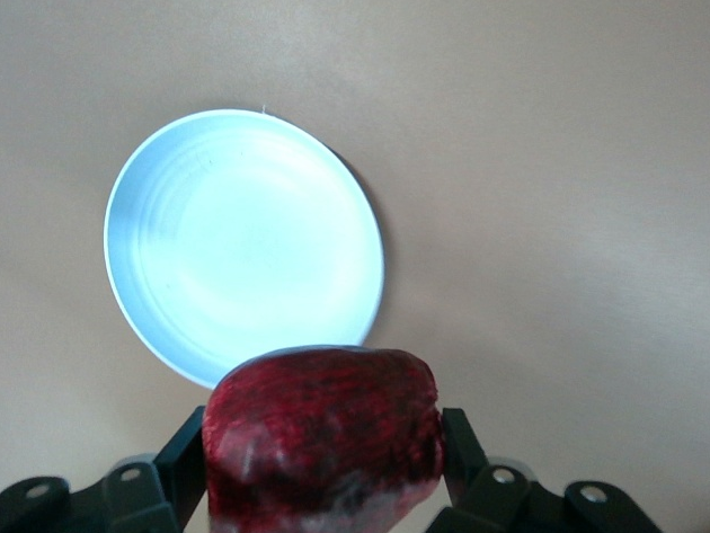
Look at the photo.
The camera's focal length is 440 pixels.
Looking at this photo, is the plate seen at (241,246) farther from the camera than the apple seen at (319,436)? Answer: Yep.
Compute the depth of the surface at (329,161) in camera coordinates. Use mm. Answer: 283 millimetres.
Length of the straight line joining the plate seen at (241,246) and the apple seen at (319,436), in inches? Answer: 8.6 inches.
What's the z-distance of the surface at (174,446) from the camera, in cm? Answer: 12.4 centimetres.
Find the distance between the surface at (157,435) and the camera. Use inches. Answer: 14.7 inches.
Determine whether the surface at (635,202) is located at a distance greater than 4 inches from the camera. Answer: Yep.
